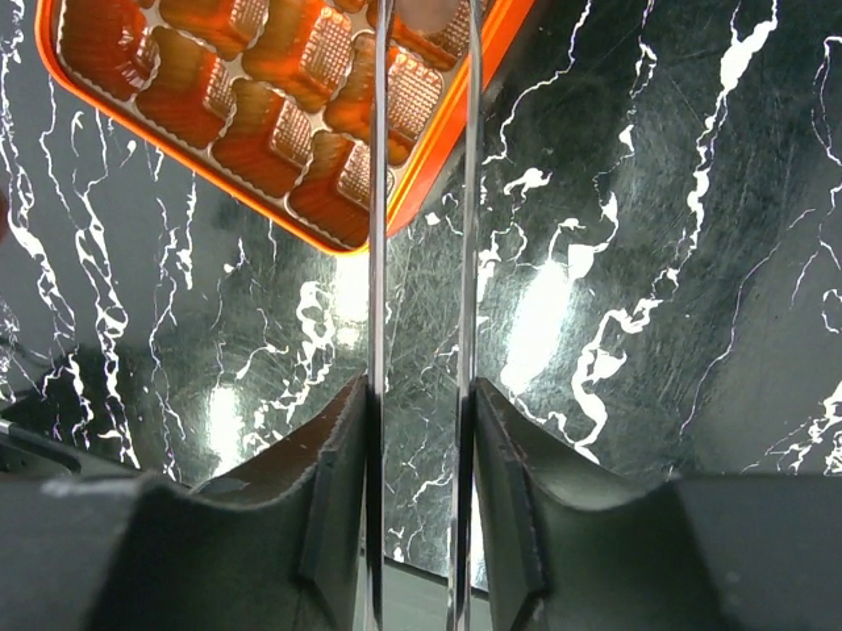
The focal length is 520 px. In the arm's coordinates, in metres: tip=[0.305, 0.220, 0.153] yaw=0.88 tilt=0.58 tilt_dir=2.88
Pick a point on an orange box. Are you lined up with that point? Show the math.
Orange box: at (253, 91)
Going straight down, the gripper lands at: (492, 269)
Offset right in the picture ≈ -0.110 m
Offset up in the picture ≈ 0.089 m
Picture right, in the arm's axes = (cos(yaw), sin(yaw)) = (cos(0.88), sin(0.88)) = (0.637, 0.771)
Picture up, in the arm's axes = (-sin(yaw), cos(yaw)) = (-0.771, 0.637)
Move = offset right × picture right + offset up × picture up = -0.110 × (0.637, 0.771) + 0.089 × (-0.771, 0.637) = (-0.139, -0.028) m
Goal = tip + move = (0.305, 0.220) + (-0.139, -0.028) = (0.166, 0.192) m
Length of the move = √((-0.139)² + (-0.028)²) = 0.142 m
Lined up (within 0.02 m)? 0.142 ≥ 0.02, so no
